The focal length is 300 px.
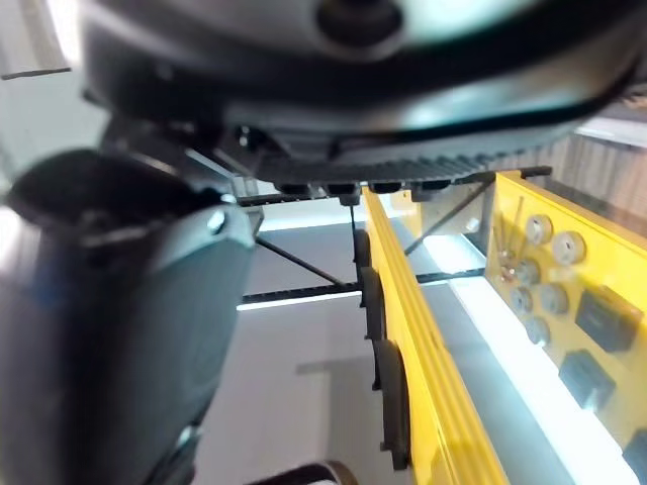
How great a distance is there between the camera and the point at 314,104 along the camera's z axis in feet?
0.169

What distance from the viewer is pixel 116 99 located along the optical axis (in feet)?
0.176

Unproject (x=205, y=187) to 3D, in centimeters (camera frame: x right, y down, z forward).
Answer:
(-2.5, -1.2, 6.1)

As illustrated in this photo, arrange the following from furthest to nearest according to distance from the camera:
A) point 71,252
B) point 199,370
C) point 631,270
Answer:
point 631,270 → point 199,370 → point 71,252

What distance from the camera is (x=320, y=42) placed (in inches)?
1.74

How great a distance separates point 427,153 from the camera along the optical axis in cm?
6.1

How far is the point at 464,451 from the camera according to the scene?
290 mm

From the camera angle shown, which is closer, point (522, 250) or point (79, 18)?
point (79, 18)

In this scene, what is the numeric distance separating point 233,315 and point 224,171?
0.033m

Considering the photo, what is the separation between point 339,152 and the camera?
6.4 cm

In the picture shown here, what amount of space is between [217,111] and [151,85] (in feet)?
0.037

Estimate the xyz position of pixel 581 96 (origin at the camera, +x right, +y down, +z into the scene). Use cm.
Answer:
(4.2, -2.5, 5.0)

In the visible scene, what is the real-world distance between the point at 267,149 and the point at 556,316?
1011 millimetres

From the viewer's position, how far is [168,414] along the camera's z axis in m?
0.062

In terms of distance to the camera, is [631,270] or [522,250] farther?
[522,250]

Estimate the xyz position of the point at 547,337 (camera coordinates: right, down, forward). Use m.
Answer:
(0.620, 0.256, 0.873)

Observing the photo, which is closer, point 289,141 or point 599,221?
point 289,141

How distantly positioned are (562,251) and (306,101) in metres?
0.957

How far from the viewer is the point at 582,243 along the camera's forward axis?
0.731 meters

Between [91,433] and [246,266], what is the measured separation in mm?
39

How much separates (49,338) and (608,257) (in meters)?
0.898

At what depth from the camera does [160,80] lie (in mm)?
51

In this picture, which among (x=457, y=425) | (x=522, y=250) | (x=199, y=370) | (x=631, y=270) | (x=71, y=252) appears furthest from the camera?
(x=522, y=250)
